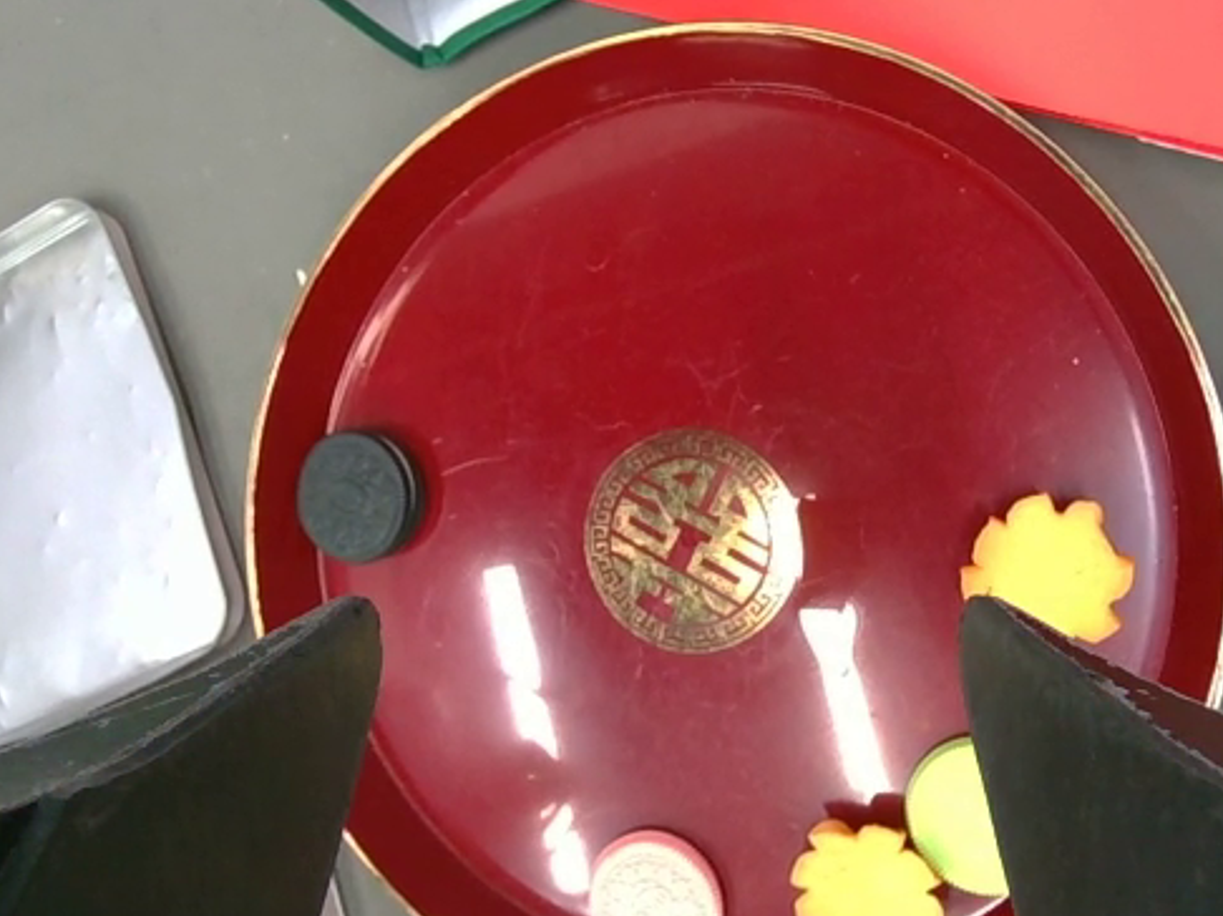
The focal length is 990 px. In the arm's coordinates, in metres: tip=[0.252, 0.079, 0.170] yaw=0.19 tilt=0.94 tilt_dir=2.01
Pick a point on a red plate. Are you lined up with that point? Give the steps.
Red plate: pixel (517, 197)
Spot straight below the gripper: (841, 564)
Error right in the image: about -0.105 m
Error up in the image: about 0.119 m
Image right, in the arm's axes = (cos(yaw), sin(yaw)) = (cos(0.19), sin(0.19)) = (0.982, 0.189)
Image up, in the arm's axes = (-sin(yaw), cos(yaw)) = (-0.189, 0.982)
Move = error right * image right + error up * image up = -0.105 * (0.982, 0.189) + 0.119 * (-0.189, 0.982) = (-0.126, 0.097) m
Target = tip + move = (0.252, 0.079) + (-0.126, 0.097) = (0.126, 0.176) m
Distance to move = sqrt((-0.126)^2 + 0.097^2) = 0.159 m
Lined up (within 0.02 m)? 0.159 >= 0.02, so no
